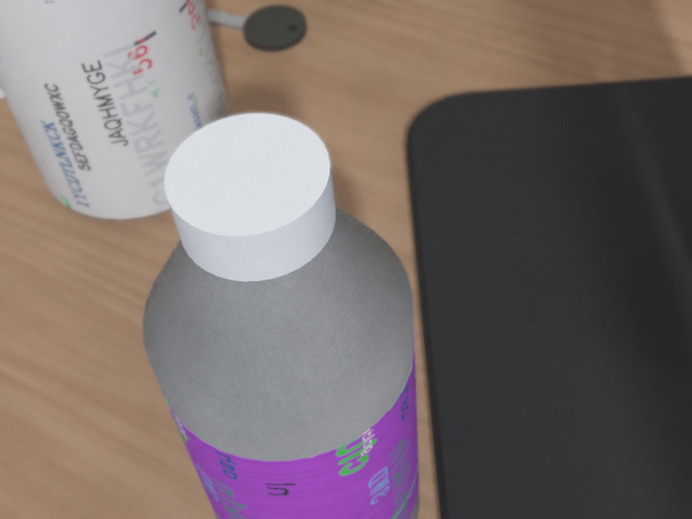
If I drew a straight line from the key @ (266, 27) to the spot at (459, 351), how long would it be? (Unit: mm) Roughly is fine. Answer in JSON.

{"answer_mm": 183}

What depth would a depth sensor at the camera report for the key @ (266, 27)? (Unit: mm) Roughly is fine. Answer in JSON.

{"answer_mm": 417}

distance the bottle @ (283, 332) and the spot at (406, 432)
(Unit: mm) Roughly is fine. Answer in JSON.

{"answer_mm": 58}

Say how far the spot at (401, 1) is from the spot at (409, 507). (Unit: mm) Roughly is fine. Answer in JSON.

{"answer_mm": 242}

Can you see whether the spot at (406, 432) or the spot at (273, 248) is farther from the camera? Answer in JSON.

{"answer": "spot at (406, 432)"}

